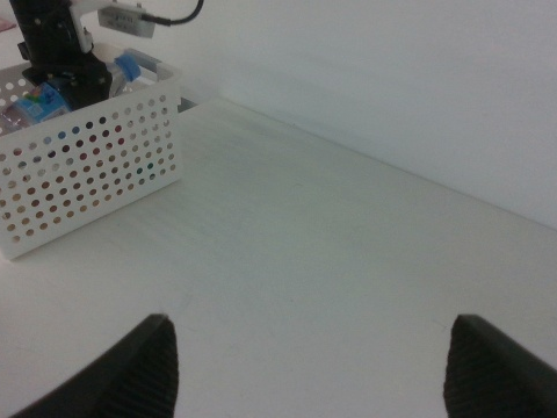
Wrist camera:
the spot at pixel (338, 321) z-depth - 50.1 centimetres
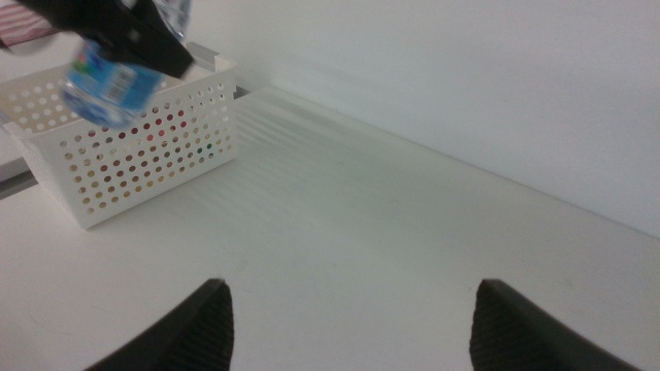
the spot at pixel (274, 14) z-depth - 80.3 centimetres
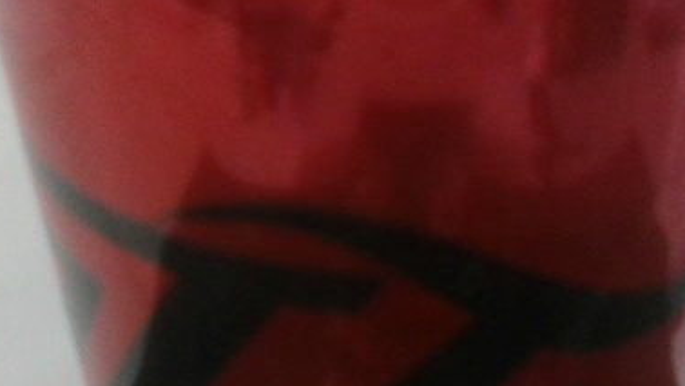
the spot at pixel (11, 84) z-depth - 39.8 centimetres
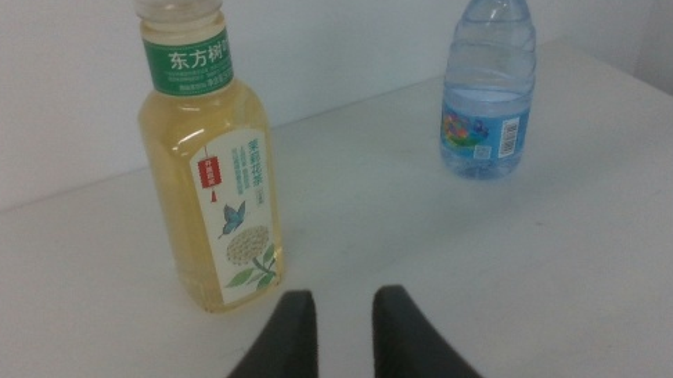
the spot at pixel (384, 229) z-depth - 46.4 centimetres
